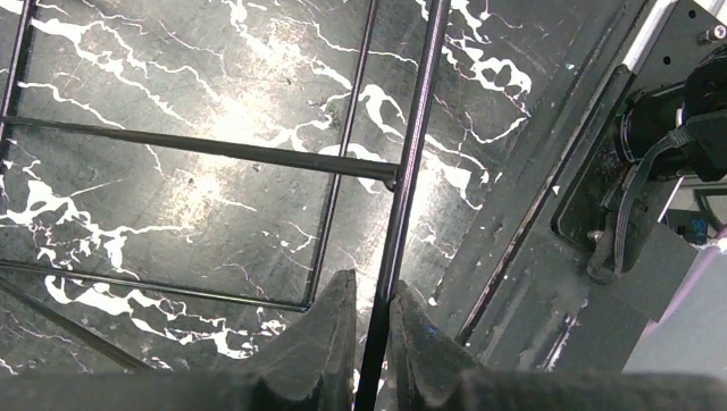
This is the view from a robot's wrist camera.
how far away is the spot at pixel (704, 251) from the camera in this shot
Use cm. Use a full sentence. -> The distance from the camera to the spot at pixel (704, 251) is 36.7 cm.
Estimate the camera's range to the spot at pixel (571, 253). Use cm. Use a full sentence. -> Relative to the camera, the spot at pixel (571, 253) sits at a depth of 34.9 cm.
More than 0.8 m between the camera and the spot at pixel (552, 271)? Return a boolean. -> False
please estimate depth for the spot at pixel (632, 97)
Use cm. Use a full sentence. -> Relative to the camera, the spot at pixel (632, 97) sits at a depth of 34.7 cm.
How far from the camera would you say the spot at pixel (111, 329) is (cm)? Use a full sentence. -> Measured from the camera, the spot at pixel (111, 329) is 29.9 cm away.
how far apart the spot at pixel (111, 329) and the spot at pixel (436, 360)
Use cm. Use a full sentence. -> The spot at pixel (436, 360) lies at a distance from the spot at pixel (111, 329) of about 27.8 cm.
